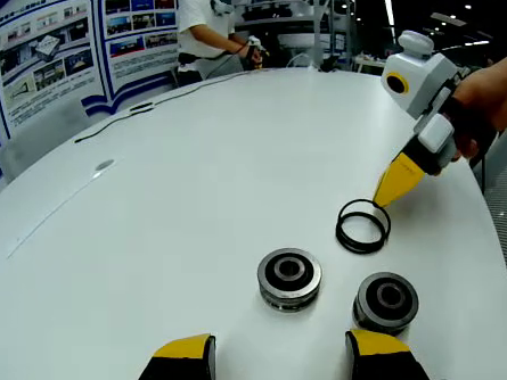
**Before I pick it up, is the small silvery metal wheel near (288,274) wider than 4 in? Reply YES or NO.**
NO

